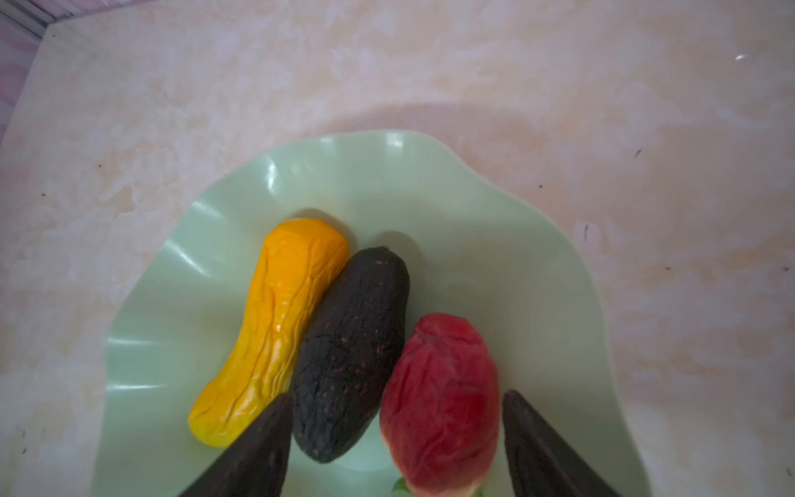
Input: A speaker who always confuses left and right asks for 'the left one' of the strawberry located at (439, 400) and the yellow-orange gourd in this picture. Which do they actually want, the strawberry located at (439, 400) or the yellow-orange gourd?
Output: the strawberry
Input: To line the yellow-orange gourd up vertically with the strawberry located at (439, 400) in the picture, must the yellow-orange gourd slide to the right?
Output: yes
